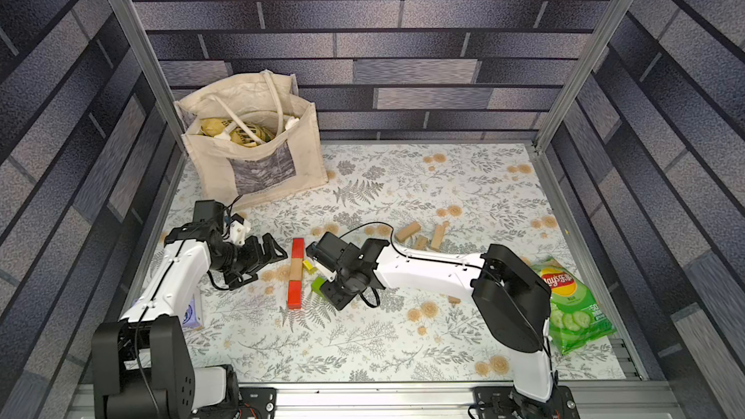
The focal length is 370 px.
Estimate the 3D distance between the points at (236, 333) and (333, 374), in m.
0.24
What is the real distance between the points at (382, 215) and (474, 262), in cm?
53.1
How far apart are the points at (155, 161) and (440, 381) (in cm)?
94.3
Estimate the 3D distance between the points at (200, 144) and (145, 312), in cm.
47.6
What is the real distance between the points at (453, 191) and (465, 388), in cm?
52.3
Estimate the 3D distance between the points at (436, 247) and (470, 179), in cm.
28.3
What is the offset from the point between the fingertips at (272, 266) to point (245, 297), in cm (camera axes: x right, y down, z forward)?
-7.4, 8.7, 5.0
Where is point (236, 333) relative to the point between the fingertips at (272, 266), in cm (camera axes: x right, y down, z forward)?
-8.2, 15.2, -0.4
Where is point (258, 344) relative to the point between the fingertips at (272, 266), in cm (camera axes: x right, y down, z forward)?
-2.7, 17.0, -2.1
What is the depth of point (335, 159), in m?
1.20
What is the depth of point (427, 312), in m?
0.89
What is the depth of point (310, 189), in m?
1.11
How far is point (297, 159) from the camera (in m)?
0.97
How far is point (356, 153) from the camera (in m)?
1.21
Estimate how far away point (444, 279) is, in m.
0.54
